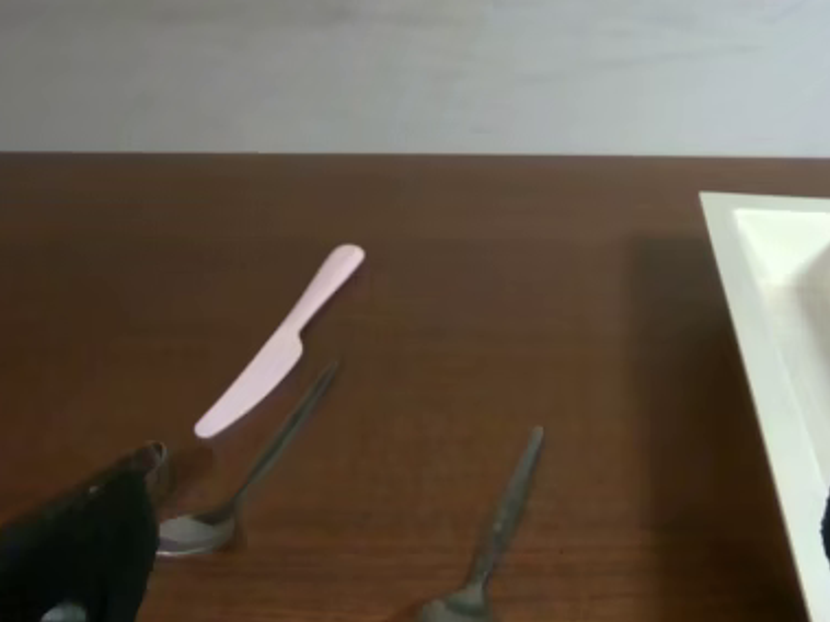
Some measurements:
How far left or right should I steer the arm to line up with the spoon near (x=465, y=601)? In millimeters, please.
Probably 11 mm to the left.
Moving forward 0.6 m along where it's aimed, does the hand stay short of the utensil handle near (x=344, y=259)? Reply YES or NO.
NO.
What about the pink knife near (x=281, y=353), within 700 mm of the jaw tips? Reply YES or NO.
YES.
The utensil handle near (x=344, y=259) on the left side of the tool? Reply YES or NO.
YES.
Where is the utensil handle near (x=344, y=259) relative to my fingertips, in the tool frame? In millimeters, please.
You'd move 97 mm to the left, 135 mm down and 338 mm forward.
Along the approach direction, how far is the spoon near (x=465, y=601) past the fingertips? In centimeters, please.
Estimated 10.6 cm.
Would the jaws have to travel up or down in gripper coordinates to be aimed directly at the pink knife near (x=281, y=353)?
To aim directly at the pink knife near (x=281, y=353), the end effector must shift, in its own frame, down.
